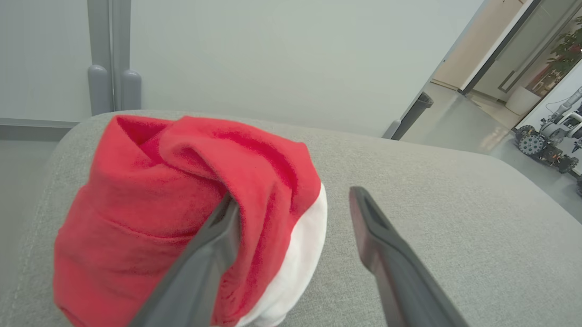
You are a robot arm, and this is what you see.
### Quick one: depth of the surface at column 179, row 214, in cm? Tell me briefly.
About 10.9 centimetres from the camera.

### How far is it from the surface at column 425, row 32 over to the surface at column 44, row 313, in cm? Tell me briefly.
About 102.6 centimetres.

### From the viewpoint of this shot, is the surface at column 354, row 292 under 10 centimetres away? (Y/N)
N

